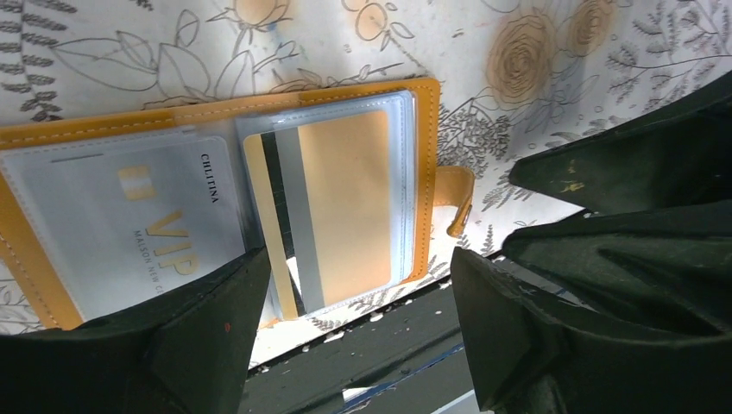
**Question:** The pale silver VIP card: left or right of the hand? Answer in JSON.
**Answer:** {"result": "left"}

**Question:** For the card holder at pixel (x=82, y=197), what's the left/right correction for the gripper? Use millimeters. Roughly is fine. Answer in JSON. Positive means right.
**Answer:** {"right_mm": -86}

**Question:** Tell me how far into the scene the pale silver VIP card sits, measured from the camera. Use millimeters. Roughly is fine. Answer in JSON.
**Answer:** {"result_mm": 119}

